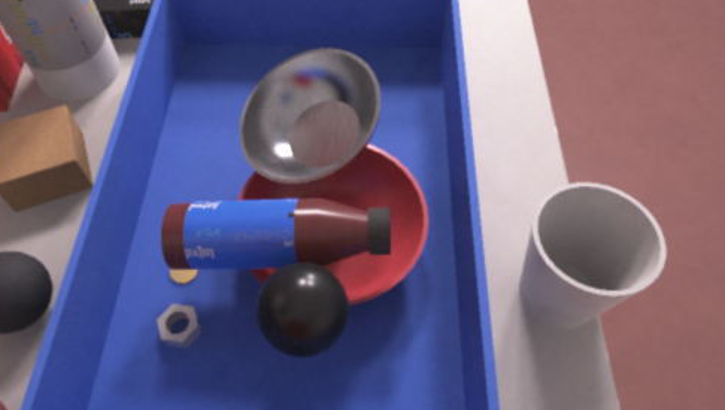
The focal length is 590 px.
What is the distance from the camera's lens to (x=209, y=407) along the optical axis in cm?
39.3

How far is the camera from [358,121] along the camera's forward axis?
44.3 centimetres

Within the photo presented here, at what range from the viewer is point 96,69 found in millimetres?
519

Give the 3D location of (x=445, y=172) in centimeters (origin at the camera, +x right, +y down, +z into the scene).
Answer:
(6.7, -2.7, 49.4)

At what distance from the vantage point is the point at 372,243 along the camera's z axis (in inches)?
14.60

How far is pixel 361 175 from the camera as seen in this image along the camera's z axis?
1.542 ft

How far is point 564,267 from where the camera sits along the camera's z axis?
1.476 ft

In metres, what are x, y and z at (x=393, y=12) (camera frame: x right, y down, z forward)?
(0.027, -0.174, 0.533)

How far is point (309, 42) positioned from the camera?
565 millimetres

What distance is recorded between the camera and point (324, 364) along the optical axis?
40.9 centimetres
